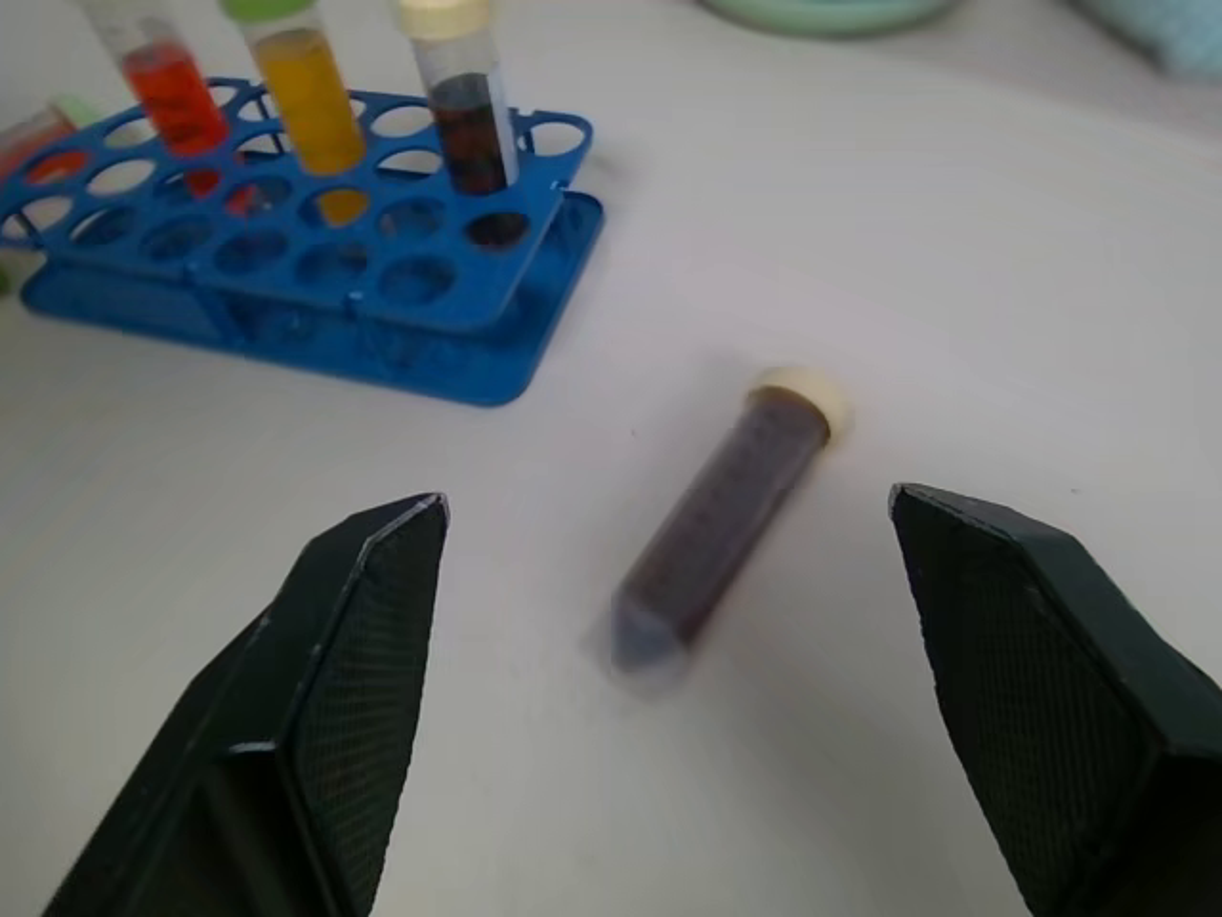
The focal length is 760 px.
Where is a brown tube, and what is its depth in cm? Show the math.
Location: (724, 526)
Edge pixels: (682, 494), (757, 548)
Apparent size = sqrt((757 - 682)^2 + (548 - 494)^2) = 92 px
Actual size ≈ 2.8 cm
Depth = focal length * actual size / apparent size = 760 * 2.8 / 92 = 23.1 cm
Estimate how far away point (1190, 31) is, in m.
0.409
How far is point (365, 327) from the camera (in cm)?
28.4
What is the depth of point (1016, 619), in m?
0.072
